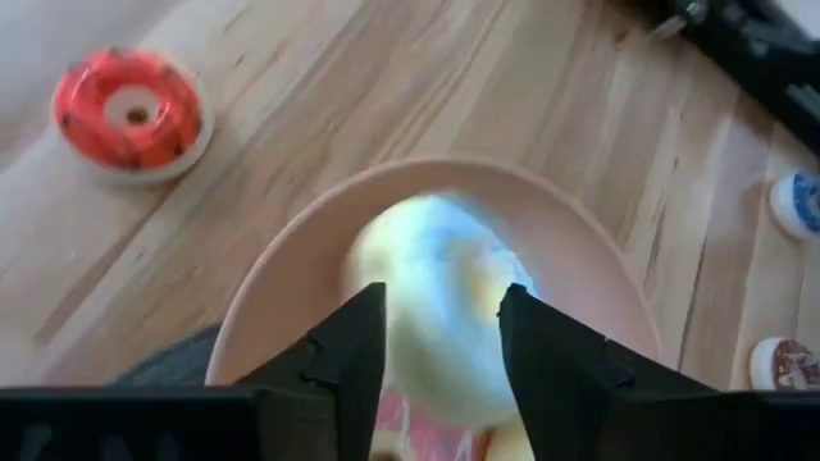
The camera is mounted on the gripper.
**Question:** Were the white donut located at (441, 295) swapped with the tiny red donut located at (128, 109), would the white donut located at (441, 295) move toward the left side of the frame?
**Answer:** Yes.

**Question:** With y measured upward from the image's bottom edge, is the y of the white donut located at (441, 295) greater than the y of the tiny red donut located at (128, 109)?
**Answer:** No.

**Question:** Would pulling the white donut located at (441, 295) toward the tiny red donut located at (128, 109) mean dragging it to the left in the image?
**Answer:** Yes.

**Question:** With y measured upward from the image's bottom edge, which of the white donut located at (441, 295) or the tiny red donut located at (128, 109) comes first when sorting by y ascending?
**Answer:** The white donut.

